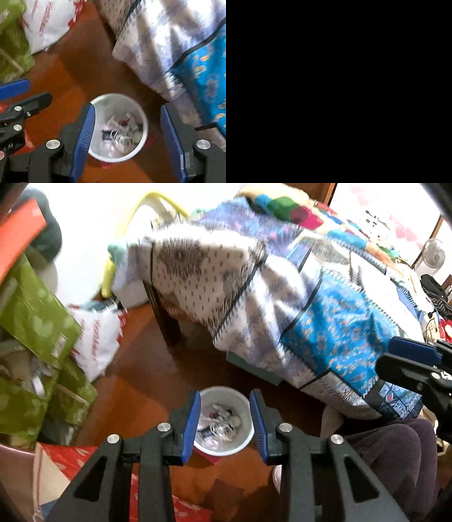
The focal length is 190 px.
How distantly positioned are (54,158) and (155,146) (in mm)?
584

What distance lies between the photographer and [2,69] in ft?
2.360

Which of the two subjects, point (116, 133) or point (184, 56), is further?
point (116, 133)

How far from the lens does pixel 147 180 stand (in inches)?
22.96

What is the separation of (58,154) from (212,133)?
0.255 m

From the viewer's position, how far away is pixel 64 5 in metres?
0.739

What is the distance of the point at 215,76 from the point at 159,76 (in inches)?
3.98

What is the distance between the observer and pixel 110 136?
2.057 ft

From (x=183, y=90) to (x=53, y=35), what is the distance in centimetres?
68.8

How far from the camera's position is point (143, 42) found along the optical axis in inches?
11.37

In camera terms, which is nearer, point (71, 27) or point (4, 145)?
point (4, 145)

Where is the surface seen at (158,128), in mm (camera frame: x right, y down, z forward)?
(153, 129, 630)

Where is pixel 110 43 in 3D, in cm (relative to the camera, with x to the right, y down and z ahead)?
(-1.1, -20.1, 77.5)

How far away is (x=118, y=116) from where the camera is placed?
2.121ft

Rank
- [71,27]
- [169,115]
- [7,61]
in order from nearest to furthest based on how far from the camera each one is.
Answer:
[169,115]
[7,61]
[71,27]

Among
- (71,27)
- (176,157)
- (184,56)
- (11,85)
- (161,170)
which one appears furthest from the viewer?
(71,27)

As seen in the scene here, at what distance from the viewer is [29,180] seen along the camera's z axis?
6.2 cm

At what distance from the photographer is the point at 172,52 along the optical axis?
275 millimetres

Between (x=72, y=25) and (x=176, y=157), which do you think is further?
(x=72, y=25)

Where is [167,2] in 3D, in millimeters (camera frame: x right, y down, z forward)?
(76, -124, 237)

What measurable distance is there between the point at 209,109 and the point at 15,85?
0.255 m

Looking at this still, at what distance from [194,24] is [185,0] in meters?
0.037

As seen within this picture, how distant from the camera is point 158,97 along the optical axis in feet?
2.173
